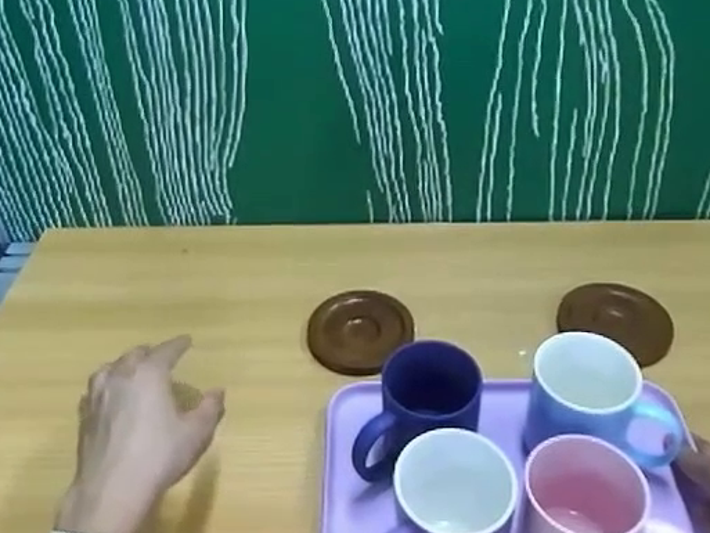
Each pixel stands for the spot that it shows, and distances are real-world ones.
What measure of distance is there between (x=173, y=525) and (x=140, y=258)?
349 mm

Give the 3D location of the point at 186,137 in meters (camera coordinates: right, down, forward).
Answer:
(-0.196, -0.149, 0.828)

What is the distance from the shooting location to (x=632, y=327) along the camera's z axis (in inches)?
28.94

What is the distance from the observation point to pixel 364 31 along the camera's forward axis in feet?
2.41

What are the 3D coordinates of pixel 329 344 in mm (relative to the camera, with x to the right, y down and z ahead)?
(-27, 76, 741)

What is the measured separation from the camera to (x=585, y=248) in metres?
0.85

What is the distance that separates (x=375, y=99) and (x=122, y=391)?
0.42 metres

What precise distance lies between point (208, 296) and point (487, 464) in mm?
405

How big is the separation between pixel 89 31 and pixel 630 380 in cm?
61.7

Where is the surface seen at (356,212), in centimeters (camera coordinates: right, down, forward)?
(0.1, -6.7, 89.0)

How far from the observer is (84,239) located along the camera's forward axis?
880 millimetres

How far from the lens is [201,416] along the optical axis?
545 mm

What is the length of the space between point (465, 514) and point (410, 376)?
0.407ft

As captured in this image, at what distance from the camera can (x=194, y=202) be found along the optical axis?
89.1 cm

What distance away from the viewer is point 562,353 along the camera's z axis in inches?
23.35

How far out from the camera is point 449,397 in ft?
1.89

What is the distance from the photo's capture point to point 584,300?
751 millimetres
